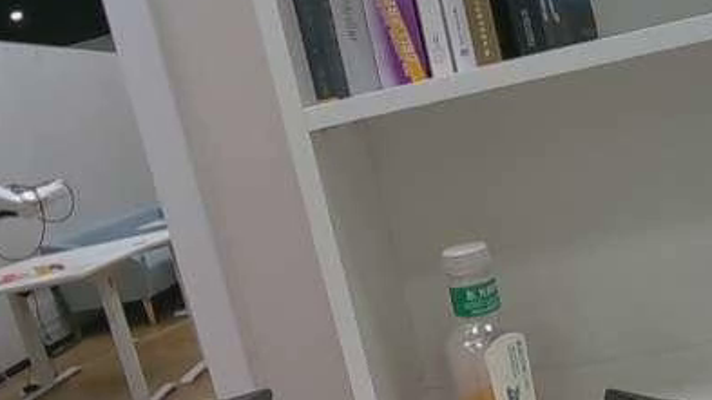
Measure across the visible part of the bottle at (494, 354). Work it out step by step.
Actual size ≈ 6.4 cm
Opposite edges: (450, 364), (527, 348)
Size in the image = sqrt((527 - 450)^2 + (364 - 348)^2) = 79 px
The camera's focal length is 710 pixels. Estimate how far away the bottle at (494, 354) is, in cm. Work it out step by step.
Depth = focal length * actual size / size in the image = 710 * 6.4 / 79 = 57.5 cm
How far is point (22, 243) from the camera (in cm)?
439.2
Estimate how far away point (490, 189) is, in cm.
77.4
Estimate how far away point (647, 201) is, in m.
0.756
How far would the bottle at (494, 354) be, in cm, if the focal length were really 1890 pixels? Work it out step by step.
Depth = focal length * actual size / size in the image = 1890 * 6.4 / 79 = 153.1 cm
